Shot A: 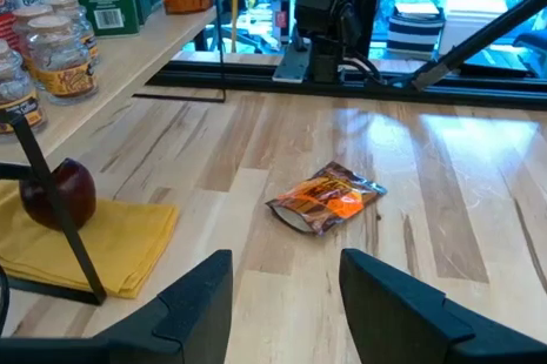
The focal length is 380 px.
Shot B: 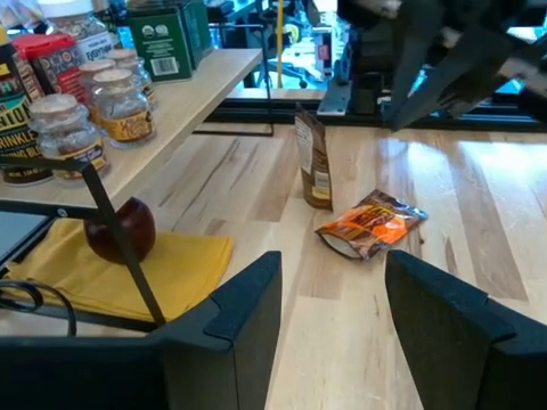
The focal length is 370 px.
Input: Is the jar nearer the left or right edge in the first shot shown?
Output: left
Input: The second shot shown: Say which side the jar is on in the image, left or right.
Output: left
